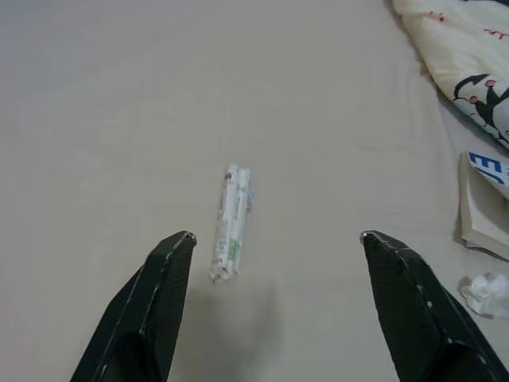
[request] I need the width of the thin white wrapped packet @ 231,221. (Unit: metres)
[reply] I'd say 0.032 m.
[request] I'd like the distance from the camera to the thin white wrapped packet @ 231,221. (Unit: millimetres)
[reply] I'd estimate 363 mm.
